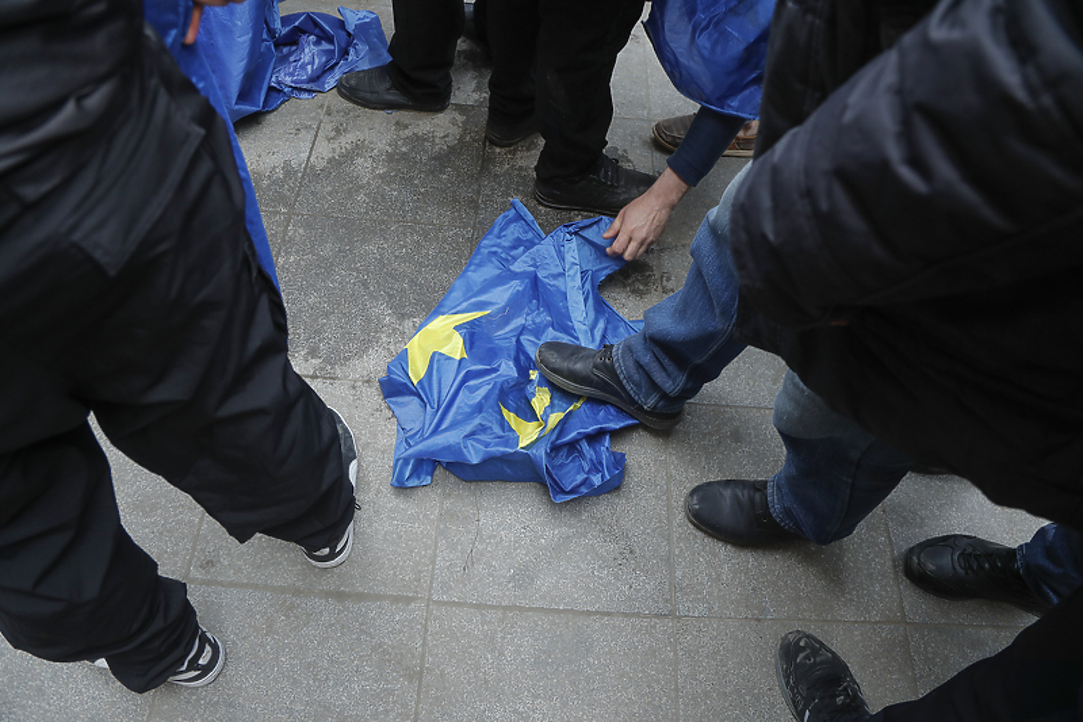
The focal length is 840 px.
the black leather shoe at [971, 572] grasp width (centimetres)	10
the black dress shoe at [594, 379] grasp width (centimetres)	10
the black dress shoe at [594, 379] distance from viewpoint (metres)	1.58
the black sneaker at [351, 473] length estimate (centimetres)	25
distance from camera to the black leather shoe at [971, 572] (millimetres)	1427
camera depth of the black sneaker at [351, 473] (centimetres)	149
